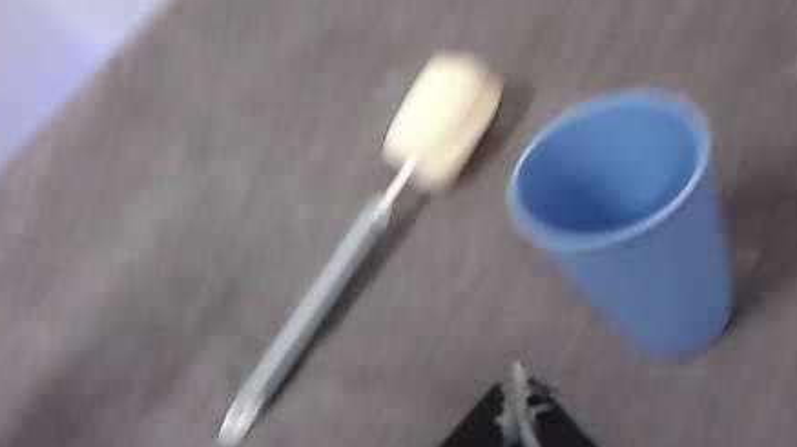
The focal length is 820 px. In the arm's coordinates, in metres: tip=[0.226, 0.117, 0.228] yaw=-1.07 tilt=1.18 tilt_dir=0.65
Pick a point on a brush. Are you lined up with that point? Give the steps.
Brush: at (365, 227)
Where the gripper would land if it went straight down: below the picture
Gap right in the picture: about -0.175 m
Gap up in the picture: about 0.299 m
Picture right, in the arm's axes = (cos(yaw), sin(yaw)) = (cos(-1.07), sin(-1.07)) = (0.480, -0.877)
Picture up, in the arm's axes = (-sin(yaw), cos(yaw)) = (0.877, 0.480)
Move = gap right * picture right + gap up * picture up = -0.175 * (0.480, -0.877) + 0.299 * (0.877, 0.480) = (0.178, 0.297) m
Goal = tip + move = (0.226, 0.117) + (0.178, 0.297) = (0.404, 0.414) m
Length of the move = sqrt(0.178^2 + 0.297^2) = 0.346 m
Lined up (within 0.02 m)? 0.346 >= 0.02, so no
